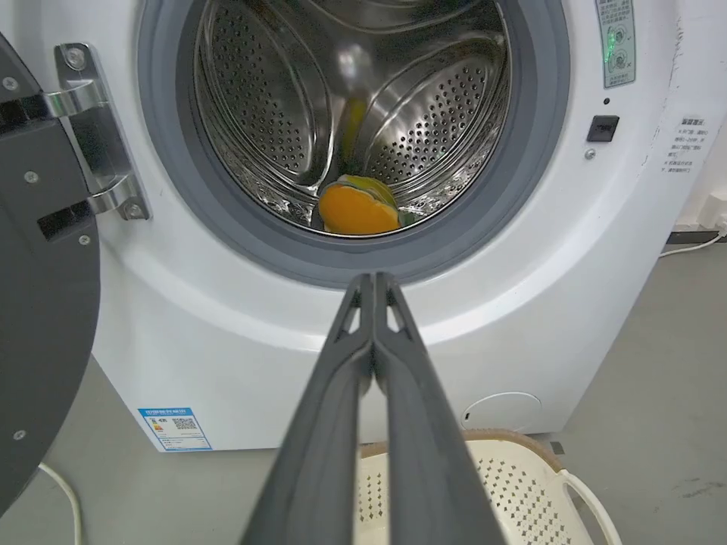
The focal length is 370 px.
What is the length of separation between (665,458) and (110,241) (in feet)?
2.614

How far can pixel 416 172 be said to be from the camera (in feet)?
2.284

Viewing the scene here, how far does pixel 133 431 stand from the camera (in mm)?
611

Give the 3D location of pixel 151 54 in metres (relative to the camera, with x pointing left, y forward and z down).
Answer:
(0.154, 0.266, -0.159)

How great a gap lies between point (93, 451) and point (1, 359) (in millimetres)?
432

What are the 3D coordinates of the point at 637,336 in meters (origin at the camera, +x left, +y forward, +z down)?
(-0.572, 0.742, 0.135)

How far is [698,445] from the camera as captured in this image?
1.836 feet

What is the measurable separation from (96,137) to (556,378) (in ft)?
1.815

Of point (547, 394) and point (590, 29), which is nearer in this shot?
point (590, 29)

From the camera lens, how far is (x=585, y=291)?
1.252 feet

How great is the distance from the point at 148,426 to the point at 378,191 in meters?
0.467

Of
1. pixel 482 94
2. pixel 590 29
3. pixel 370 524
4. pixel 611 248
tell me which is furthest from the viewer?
pixel 482 94

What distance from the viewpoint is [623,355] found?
0.706 m

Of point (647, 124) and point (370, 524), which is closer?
point (647, 124)

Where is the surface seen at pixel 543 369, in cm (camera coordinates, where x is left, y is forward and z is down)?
(-22.7, 46.1, 12.4)

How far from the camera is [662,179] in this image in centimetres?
30.7

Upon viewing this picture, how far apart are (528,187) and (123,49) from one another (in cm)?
34.4

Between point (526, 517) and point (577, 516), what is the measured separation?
3.77 inches

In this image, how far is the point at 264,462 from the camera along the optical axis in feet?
1.866

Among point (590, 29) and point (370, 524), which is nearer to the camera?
point (590, 29)

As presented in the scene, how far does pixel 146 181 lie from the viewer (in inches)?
12.82

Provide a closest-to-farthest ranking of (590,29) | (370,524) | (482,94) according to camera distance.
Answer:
(590,29) → (370,524) → (482,94)

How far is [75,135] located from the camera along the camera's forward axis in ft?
0.962
